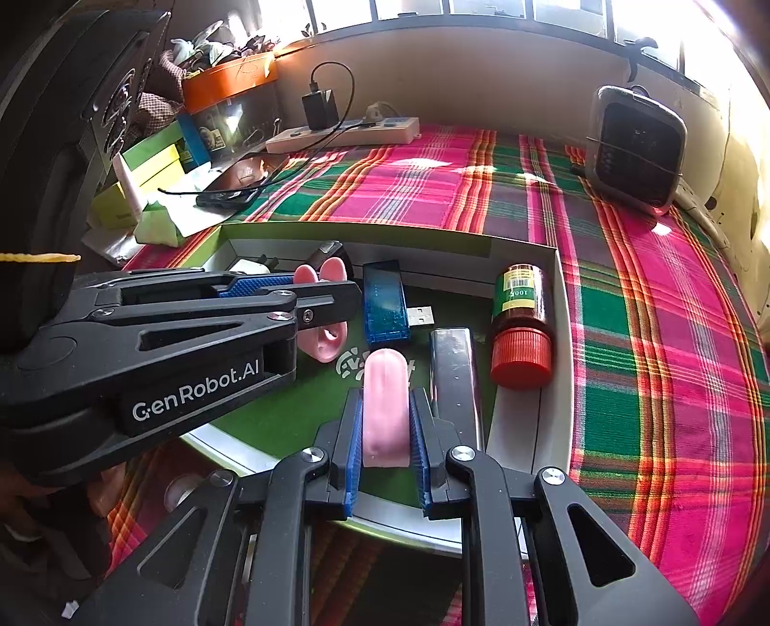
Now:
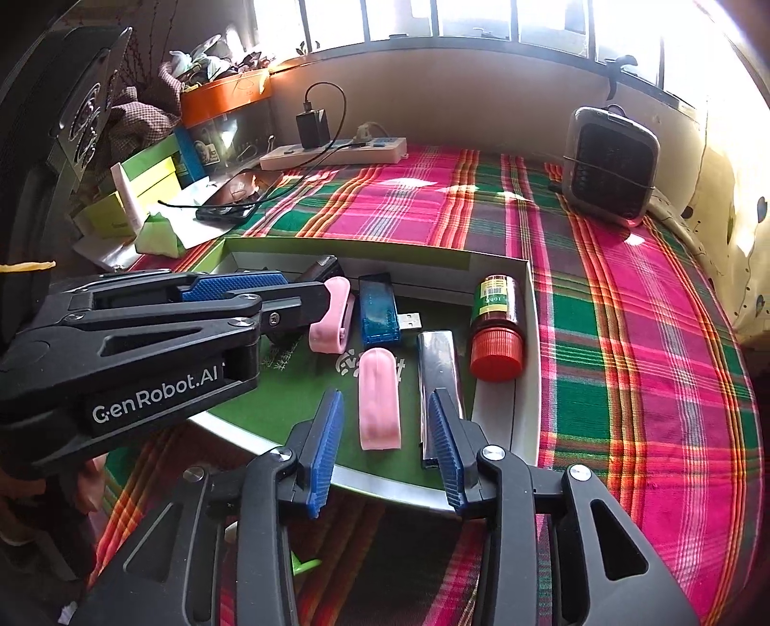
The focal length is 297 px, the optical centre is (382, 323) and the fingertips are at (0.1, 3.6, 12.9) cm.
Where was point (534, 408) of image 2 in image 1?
[565, 421]
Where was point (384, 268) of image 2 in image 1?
[393, 255]
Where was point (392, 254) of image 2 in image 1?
[404, 238]
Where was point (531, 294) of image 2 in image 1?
[560, 287]
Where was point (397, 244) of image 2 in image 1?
[409, 228]
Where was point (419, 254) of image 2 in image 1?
[434, 238]
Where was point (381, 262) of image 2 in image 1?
[391, 247]
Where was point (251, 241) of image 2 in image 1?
[252, 226]
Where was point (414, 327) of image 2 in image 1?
[426, 323]
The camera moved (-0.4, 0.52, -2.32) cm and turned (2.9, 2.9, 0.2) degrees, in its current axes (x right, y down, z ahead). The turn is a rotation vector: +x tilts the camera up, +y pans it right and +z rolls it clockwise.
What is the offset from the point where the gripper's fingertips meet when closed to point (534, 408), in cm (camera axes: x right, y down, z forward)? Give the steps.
Same point in image 1: (565, 421)
Lens distortion: too large to triangulate
Depth by eye ≈ 11.1 cm
Right of the camera ≈ 6.5 cm
Down from the camera ≈ 3.6 cm
From the fingertips = (right, down, depth) - fingertips = (6.5, 3.6, 11.1) - (0.1, 3.6, 12.9) = (6.4, 0.0, -1.8) cm
If I closed now, would that point be between the fingertips? no
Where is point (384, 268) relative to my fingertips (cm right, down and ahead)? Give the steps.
Same point in image 1: (393, 255)
Lens distortion: small
Corrected for the turn = (393, 255) rotated by (-2.9, -2.9, -0.2) degrees = (378, 271)
Disparity in x = 378 - 384 = -6 px, too small to triangulate
Depth by eye ≈ 20.1 cm
Right of the camera = (x - centre x) × depth / focal length = (384 - 382) × 20.1 / 297 = 0.1 cm
Down from the camera = (y - centre y) × depth / focal length = (268 - 323) × 20.1 / 297 = -3.7 cm
From the fingertips = (right, down, depth) - fingertips = (0.1, -3.7, 20.1) - (0.1, 3.6, 12.9) = (0.0, -7.3, 7.2) cm
If I closed now, would that point be between the fingertips? no
